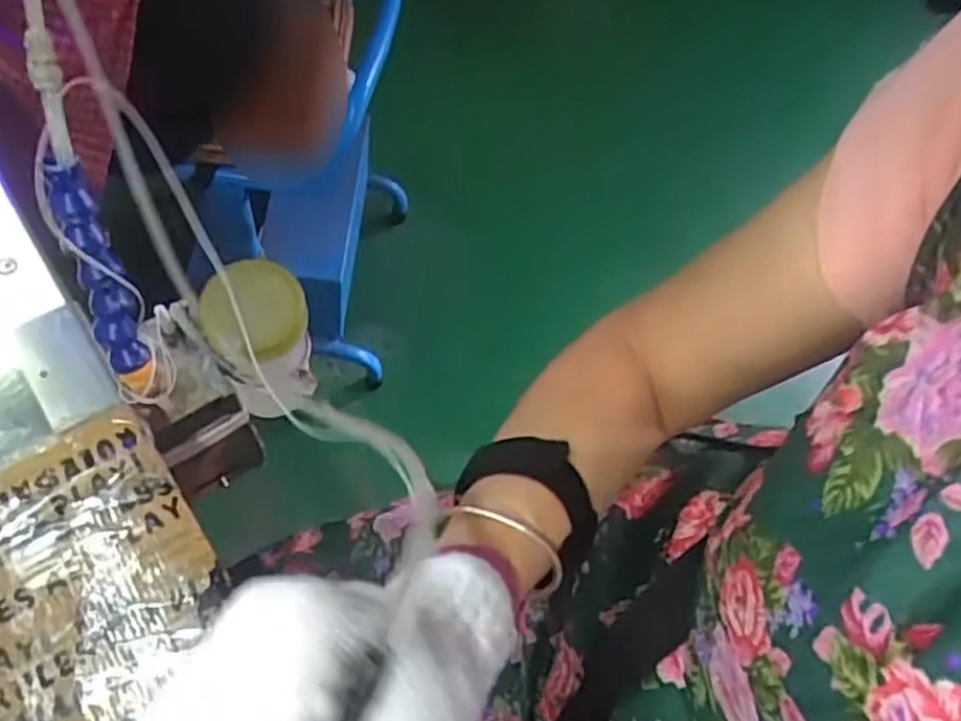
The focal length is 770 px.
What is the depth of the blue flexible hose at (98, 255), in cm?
43.7
